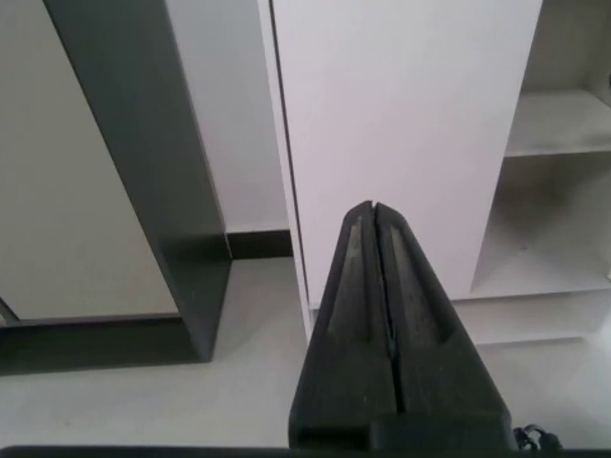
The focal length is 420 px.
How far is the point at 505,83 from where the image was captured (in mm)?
421

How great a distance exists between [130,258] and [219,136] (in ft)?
0.973

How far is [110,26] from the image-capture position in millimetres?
482

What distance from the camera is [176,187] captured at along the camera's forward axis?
65.3 centimetres

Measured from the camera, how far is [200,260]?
739 millimetres

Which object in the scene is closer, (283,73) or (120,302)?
(283,73)

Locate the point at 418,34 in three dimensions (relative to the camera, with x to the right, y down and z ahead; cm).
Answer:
(11.0, -18.8, 39.5)

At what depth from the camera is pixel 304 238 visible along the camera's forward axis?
0.562 meters

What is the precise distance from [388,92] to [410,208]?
15.6cm

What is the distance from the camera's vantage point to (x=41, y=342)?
770 millimetres

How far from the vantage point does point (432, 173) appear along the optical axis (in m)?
0.493

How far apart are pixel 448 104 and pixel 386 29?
4.17 inches

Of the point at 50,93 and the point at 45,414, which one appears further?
the point at 45,414

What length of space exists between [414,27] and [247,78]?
1.238ft

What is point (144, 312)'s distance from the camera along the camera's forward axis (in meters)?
0.652

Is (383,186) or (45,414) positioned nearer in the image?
(383,186)

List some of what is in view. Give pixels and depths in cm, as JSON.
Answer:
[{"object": "floor", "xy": [252, 381], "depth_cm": 70.3}]

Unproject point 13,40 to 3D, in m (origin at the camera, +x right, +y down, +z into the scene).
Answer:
(-0.269, -0.175, 0.407)
